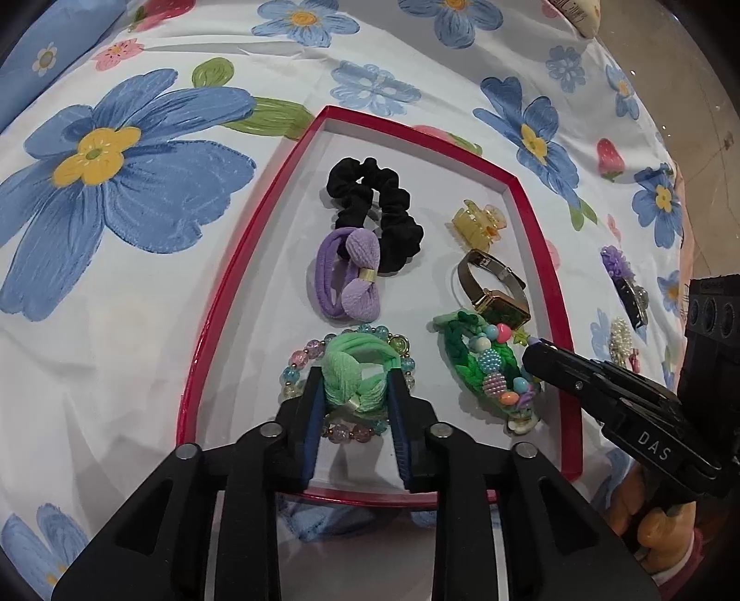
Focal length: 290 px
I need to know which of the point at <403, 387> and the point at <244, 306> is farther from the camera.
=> the point at <244, 306>
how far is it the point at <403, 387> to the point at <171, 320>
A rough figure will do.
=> ~11cm
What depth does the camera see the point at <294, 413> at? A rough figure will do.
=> ~9cm
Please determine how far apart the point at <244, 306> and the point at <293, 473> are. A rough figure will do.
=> ~9cm
